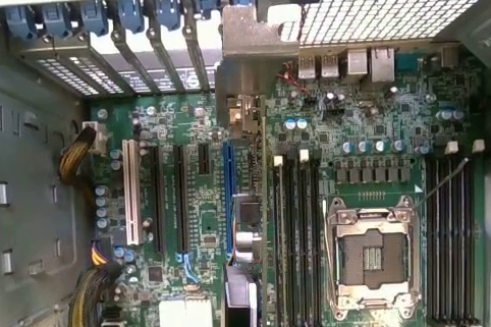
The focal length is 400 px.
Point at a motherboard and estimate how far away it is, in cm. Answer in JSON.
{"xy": [372, 256], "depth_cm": 33.2}
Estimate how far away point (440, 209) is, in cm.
32.6
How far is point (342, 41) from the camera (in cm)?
28.5
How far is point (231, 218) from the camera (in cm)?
33.2
